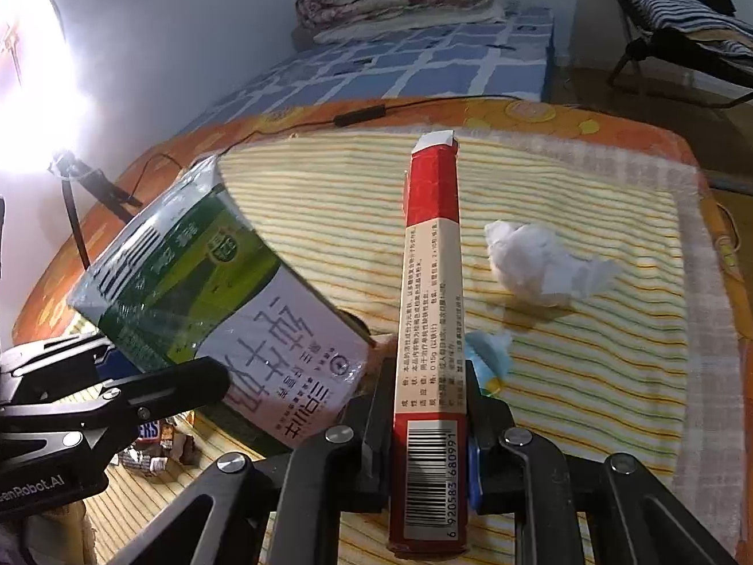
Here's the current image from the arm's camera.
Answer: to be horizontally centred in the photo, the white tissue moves left.
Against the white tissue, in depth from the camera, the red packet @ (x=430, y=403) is closer.
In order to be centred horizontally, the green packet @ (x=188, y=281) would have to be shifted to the right.
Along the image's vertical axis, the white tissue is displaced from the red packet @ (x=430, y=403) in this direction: up.
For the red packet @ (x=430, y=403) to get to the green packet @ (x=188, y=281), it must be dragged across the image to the left.
